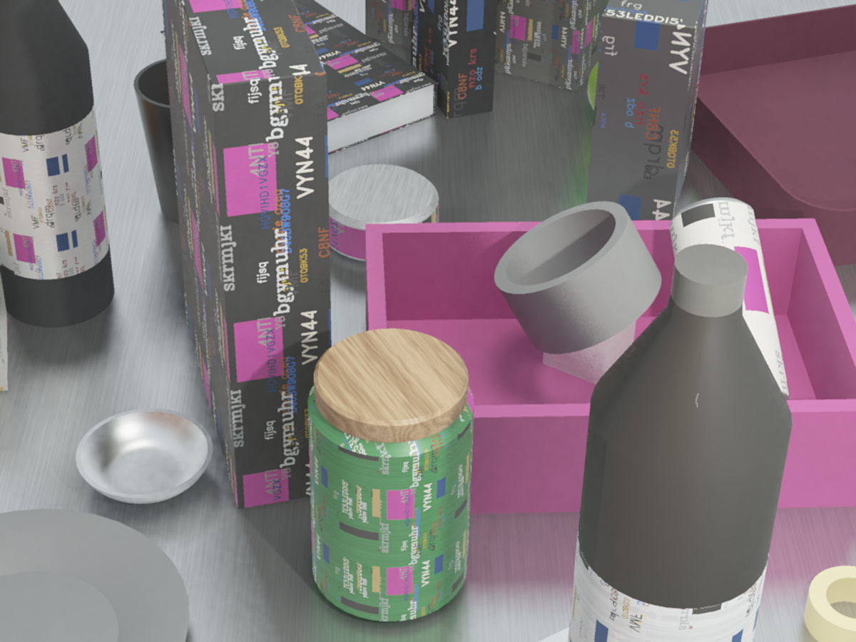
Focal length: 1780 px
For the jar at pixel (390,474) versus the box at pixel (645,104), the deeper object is the box.
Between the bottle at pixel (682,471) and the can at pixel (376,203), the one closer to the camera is the bottle.
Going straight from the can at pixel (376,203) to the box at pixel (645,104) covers 20.3 cm.
